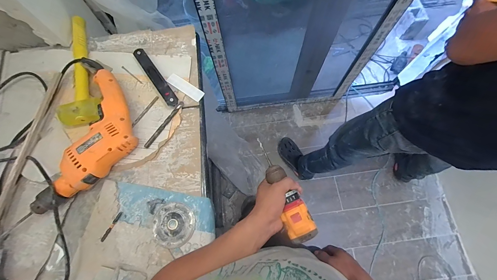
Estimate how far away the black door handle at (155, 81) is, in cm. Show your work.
Opposite edges: (136, 49), (176, 106)
True size across the line of sight ≈ 16.7 cm
Apparent size = √((176 − 136)² + (106 − 49)²) = 70 px
Focal length ≈ 220 px
Depth = focal length × true size ÷ apparent size = 220 × 16.7 ÷ 70 = 52.5 cm
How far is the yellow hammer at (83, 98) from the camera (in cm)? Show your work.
Opposite edges: (82, 17), (72, 126)
True size across the line of sight ≈ 26.2 cm
Apparent size = √((82 − 72)² + (126 − 17)²) = 109 px
Depth = focal length × true size ÷ apparent size = 220 × 26.2 ÷ 109 = 52.9 cm
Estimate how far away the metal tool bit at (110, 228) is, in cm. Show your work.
Opposite edges: (121, 211), (101, 241)
True size across the line of sight ≈ 7.2 cm
Apparent size = √((121 − 101)² + (241 − 211)²) = 36 px
Depth = focal length × true size ÷ apparent size = 220 × 7.2 ÷ 36 = 44.0 cm
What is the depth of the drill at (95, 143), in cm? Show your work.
Opposite edges: (108, 70), (37, 214)
True size across the line of sight ≈ 33.7 cm
Apparent size = √((108 − 37)² + (214 − 70)²) = 161 px
Depth = focal length × true size ÷ apparent size = 220 × 33.7 ÷ 161 = 46.0 cm
